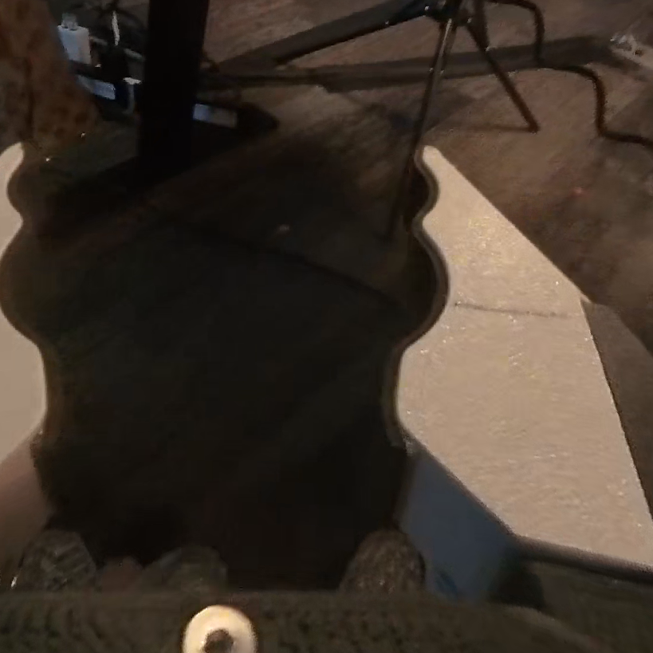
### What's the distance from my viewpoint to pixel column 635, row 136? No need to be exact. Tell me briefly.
The camera depth at pixel column 635, row 136 is 157 cm.

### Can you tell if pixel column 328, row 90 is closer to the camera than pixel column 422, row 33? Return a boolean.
true

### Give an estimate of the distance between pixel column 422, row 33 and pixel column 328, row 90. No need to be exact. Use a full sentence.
Measured in 3D, the distance from pixel column 422, row 33 to pixel column 328, row 90 is 47 cm.

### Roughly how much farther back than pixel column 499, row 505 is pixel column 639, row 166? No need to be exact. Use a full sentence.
Pixel column 639, row 166 is farther from the camera than pixel column 499, row 505 by 142 cm.

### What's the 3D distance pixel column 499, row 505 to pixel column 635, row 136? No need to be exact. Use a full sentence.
In the real scene, pixel column 499, row 505 and pixel column 635, row 136 are separated by 172 cm, point to point.

